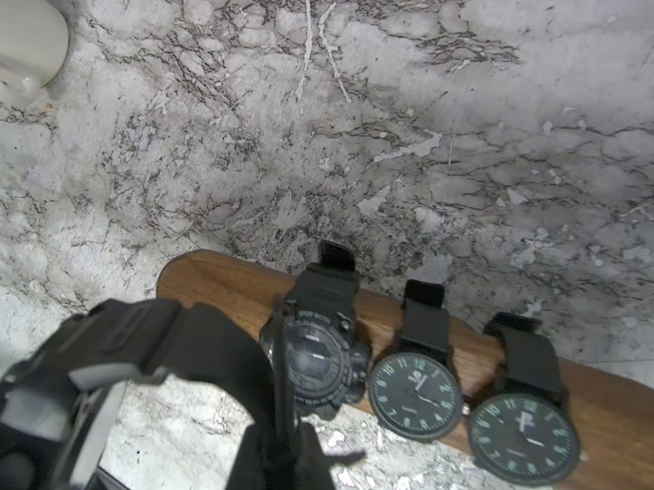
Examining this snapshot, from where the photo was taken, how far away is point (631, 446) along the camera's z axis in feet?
0.572

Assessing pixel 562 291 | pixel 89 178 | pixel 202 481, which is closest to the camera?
pixel 562 291

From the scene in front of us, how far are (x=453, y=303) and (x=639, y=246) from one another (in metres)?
0.111

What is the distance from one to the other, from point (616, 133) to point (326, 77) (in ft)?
0.638

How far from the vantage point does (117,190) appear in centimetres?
32.4

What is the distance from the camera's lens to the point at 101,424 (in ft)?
0.296

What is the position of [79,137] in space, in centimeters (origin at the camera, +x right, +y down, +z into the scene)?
(-23.8, -9.7, 33.8)

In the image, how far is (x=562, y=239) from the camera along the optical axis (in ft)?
0.867

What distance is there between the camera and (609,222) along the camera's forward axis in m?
0.261

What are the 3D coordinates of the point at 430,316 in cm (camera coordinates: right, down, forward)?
(4.8, 3.2, 19.3)

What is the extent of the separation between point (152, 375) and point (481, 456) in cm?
15.8

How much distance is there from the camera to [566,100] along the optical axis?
27.1cm

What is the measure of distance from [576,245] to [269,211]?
0.206 meters

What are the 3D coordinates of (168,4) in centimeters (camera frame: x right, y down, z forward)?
(-14.8, -20.9, 33.3)

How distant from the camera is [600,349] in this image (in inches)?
10.06

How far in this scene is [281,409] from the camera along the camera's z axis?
9.0 cm

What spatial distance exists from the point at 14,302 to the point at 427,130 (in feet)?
1.290

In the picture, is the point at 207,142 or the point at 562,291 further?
the point at 207,142

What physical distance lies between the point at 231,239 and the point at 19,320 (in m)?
0.225

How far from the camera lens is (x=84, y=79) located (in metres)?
0.344

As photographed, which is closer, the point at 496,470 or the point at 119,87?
the point at 496,470

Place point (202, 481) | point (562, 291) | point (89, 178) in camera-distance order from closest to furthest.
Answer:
point (562, 291) < point (202, 481) < point (89, 178)
